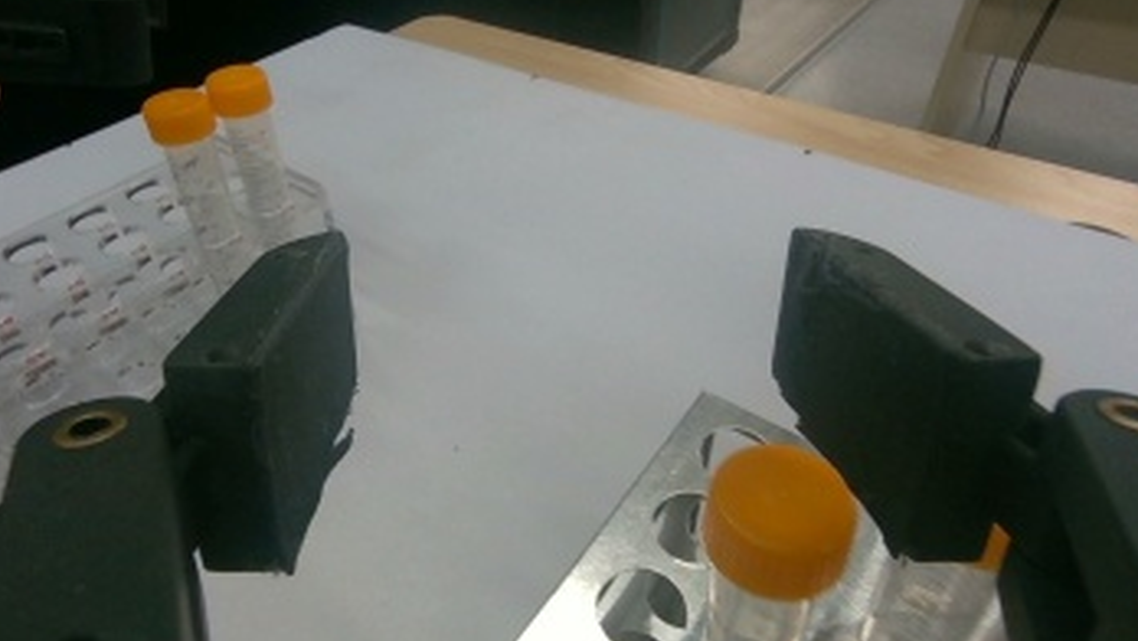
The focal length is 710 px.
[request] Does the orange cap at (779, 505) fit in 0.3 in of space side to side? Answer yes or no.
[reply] no
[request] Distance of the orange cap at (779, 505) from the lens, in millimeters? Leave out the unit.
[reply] 102
